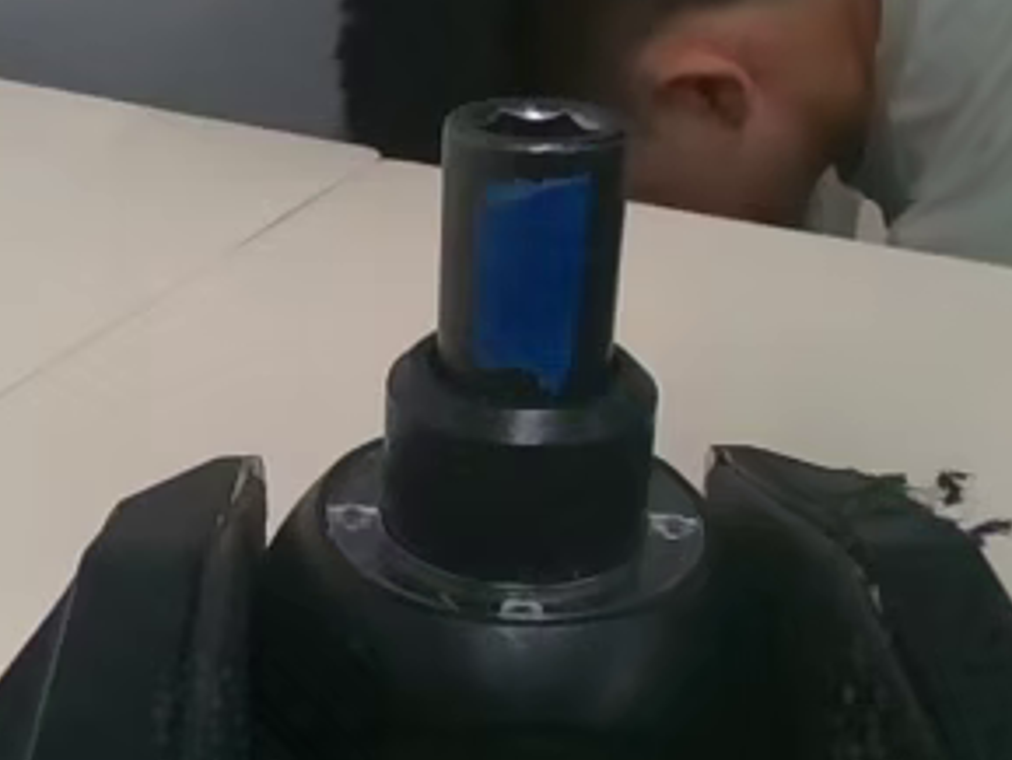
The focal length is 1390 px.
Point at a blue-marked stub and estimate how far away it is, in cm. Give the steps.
Pixel: (534, 225)
Edge pixels: (519, 369), (538, 181)
Span in pixels = √((538 − 519)² + (369 − 181)²) = 189 px
Real span ≈ 1.1 cm
Distance from the camera = focal length × real span ÷ span in pixels = 1390 × 1.1 ÷ 189 = 8.1 cm
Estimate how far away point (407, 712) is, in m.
0.077
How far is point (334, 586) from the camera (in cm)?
8.2
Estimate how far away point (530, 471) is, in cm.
7.7
